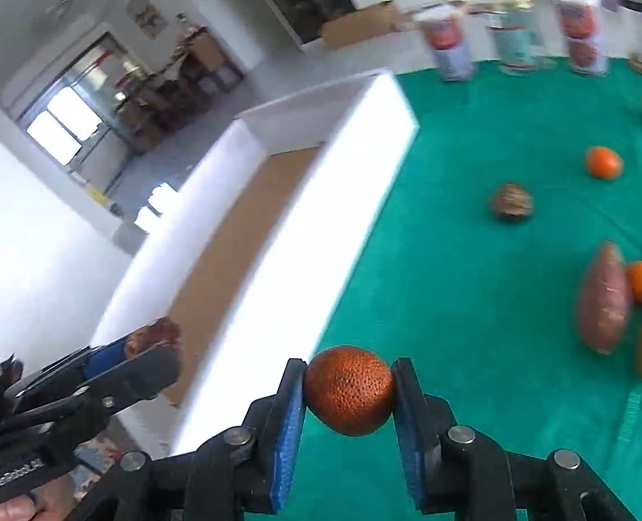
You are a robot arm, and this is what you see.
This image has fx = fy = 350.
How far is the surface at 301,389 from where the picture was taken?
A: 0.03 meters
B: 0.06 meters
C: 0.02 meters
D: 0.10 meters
D: 0.10 meters
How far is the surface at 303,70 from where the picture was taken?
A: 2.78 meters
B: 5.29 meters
A: 2.78 meters
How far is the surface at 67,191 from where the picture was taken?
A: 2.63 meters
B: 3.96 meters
A: 2.63 meters
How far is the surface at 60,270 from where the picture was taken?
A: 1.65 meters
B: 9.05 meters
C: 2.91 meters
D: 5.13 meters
A: 1.65 meters
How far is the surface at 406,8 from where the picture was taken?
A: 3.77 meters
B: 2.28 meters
B: 2.28 meters
